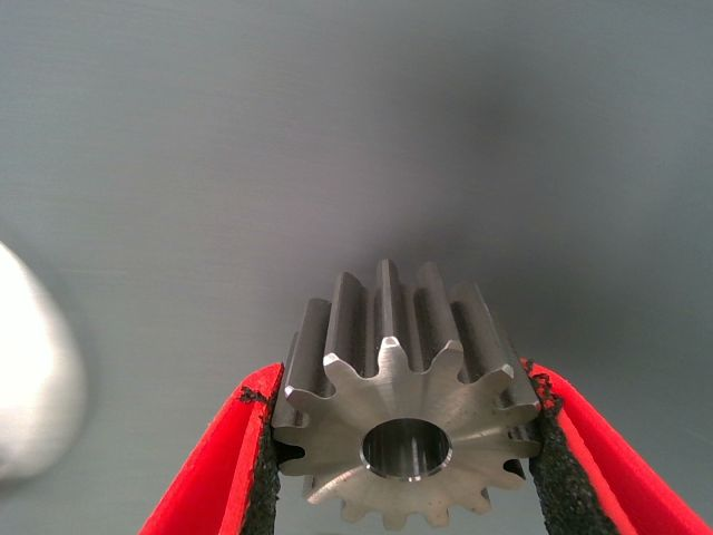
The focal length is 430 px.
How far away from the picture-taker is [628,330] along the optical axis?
161 millimetres

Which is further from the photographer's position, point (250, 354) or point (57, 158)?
point (250, 354)

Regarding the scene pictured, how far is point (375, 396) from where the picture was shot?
73mm

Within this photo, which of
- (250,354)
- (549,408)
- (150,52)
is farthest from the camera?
(250,354)

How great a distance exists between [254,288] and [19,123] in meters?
0.084

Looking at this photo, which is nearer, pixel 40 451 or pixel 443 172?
pixel 443 172

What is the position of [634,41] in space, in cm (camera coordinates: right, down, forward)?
(7.8, -6.3, 12.2)

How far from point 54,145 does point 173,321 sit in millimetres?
67

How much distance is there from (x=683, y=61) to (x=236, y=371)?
17.8 centimetres

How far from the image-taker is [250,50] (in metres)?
0.120

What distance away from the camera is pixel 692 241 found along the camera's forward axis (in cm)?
14.8

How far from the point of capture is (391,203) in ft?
0.453

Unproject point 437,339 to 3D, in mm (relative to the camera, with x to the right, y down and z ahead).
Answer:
(12, 13, 72)

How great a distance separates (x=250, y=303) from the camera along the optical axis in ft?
0.496

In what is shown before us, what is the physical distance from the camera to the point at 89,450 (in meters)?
0.175

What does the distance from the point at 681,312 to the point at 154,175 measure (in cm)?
19.2

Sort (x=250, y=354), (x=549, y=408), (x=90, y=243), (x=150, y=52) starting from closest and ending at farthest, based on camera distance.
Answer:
(x=549, y=408) → (x=150, y=52) → (x=90, y=243) → (x=250, y=354)

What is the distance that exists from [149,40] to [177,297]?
0.080 metres

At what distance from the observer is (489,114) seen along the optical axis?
12.8 cm

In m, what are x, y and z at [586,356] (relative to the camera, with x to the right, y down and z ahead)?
(0.087, 0.037, 0.165)

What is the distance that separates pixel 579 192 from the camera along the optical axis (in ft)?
0.455

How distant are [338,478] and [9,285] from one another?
0.135 metres

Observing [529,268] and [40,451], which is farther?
[40,451]
